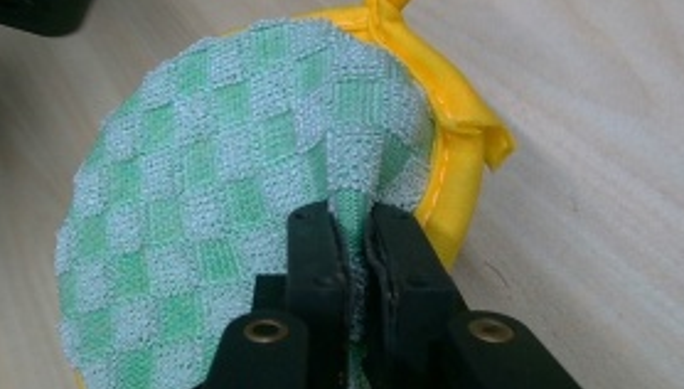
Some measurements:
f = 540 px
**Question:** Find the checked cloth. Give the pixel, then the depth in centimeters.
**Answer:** (247, 203), 10.8 centimetres

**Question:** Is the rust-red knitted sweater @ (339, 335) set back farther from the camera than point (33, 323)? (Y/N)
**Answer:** There isn't a rust-red knitted sweater in this view.

